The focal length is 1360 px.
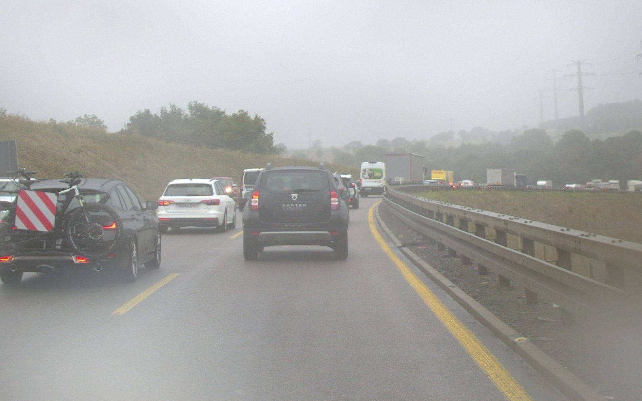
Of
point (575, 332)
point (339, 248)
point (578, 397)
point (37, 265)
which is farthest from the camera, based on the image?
point (339, 248)

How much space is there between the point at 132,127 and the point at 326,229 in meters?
6.16

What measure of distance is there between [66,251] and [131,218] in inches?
35.4

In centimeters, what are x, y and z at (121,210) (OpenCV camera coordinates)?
(-250, 12, 1694)

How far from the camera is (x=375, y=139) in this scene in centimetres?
2234

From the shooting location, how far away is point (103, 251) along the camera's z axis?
17.0m

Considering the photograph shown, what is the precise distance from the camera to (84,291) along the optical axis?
1668cm

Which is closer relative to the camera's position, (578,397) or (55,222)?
(578,397)

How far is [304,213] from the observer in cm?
2219

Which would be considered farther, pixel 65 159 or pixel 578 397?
pixel 65 159

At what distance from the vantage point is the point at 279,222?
2243 centimetres

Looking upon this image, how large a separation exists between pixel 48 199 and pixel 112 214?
31.5 inches

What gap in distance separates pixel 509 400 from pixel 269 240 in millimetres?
13742

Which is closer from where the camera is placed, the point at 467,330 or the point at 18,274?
the point at 467,330

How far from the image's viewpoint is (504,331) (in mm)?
12164

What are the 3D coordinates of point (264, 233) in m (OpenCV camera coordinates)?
(-0.93, 0.55, 22.37)

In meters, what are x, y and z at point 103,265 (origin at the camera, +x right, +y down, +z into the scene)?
(-2.75, 0.81, 17.11)

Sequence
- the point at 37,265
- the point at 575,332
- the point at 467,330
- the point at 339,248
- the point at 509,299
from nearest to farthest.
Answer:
the point at 575,332
the point at 467,330
the point at 509,299
the point at 37,265
the point at 339,248

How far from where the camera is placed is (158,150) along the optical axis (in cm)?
1687

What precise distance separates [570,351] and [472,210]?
29.5ft

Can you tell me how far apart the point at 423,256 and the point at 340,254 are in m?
1.41

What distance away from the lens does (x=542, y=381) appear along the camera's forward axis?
9573 millimetres

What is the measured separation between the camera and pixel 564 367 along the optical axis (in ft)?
32.6
